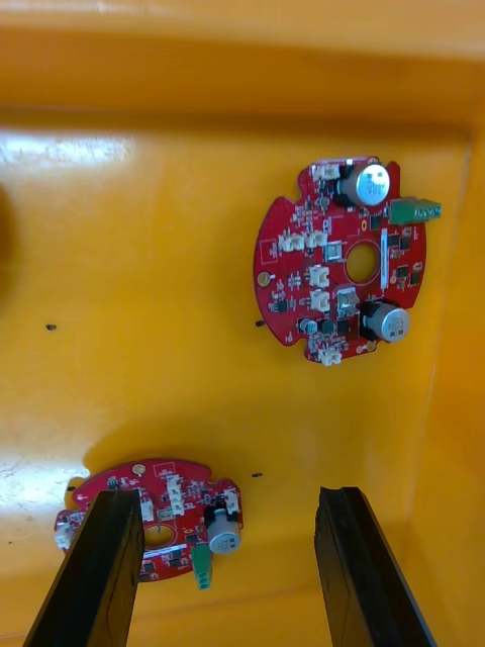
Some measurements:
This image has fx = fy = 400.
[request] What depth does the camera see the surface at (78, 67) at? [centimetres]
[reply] approximately 11.4 centimetres
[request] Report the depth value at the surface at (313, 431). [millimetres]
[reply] approximately 213 millimetres
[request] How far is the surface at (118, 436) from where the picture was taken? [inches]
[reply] approximately 7.6 inches
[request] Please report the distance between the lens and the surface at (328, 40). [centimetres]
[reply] approximately 10.3 centimetres
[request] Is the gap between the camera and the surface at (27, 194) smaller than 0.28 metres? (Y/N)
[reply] Y
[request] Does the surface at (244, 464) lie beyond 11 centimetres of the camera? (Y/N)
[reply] Y
